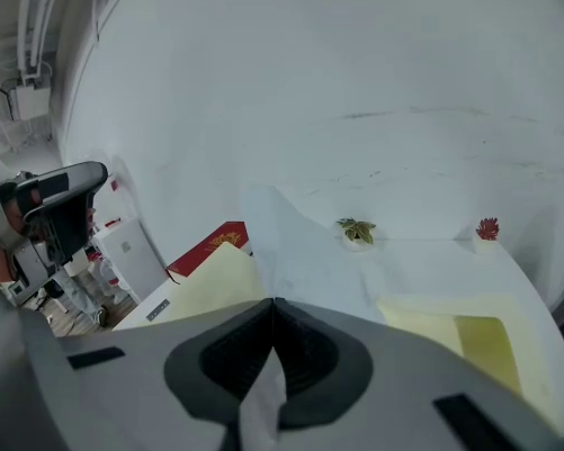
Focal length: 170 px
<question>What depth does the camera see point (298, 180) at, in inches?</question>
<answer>16.6 in</answer>
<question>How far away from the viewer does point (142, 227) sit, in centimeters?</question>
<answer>91.1 cm</answer>
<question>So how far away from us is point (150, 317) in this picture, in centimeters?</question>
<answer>17.4 cm</answer>
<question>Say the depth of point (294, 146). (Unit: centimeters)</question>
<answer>38.3 cm</answer>
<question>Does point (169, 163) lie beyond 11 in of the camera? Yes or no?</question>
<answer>yes</answer>
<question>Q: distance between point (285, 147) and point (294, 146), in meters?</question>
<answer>0.023 m</answer>
